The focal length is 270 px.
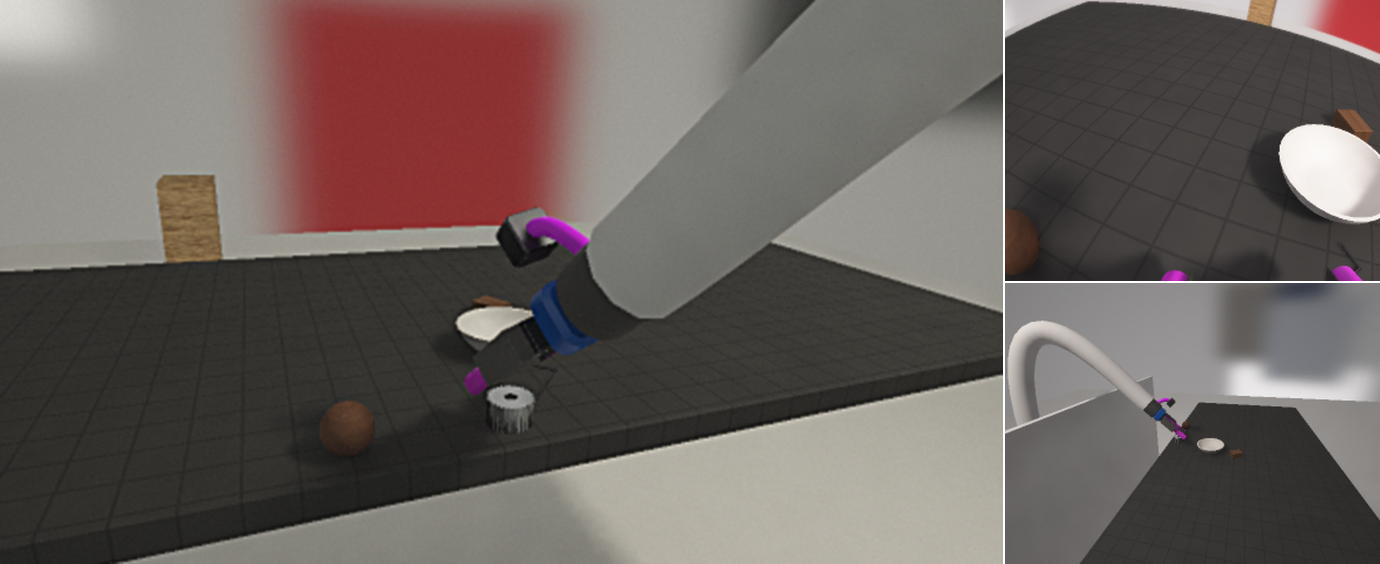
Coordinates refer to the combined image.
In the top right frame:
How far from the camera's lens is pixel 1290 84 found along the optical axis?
1.083 feet

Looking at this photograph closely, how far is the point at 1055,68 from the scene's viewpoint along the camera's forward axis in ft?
1.12

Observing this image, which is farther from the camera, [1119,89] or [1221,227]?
[1119,89]

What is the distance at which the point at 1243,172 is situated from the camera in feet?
0.69

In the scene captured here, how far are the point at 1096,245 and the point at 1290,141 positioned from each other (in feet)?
0.53

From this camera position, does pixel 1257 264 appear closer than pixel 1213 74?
Yes

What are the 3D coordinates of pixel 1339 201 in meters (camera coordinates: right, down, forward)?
(0.114, 0.046, 0.184)

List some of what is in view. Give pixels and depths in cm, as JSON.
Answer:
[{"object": "ball", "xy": [1010, 241], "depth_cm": 11.9}, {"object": "block", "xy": [1351, 123], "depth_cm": 24.1}, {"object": "bowl", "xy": [1336, 175], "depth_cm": 20.5}]

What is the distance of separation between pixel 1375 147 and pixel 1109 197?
267mm

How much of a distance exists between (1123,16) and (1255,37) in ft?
0.93

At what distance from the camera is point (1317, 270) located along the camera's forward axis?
145mm

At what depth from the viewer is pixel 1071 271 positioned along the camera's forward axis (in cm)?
14.2

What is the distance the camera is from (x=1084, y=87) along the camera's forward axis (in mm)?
302

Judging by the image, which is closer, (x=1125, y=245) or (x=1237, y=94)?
(x=1125, y=245)

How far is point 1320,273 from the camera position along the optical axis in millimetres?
143

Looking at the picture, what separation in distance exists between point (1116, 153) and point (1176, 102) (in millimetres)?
91

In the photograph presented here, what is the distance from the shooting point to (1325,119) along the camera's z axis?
27.5 centimetres

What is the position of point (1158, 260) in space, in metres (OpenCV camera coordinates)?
(-0.022, 0.072, 0.152)
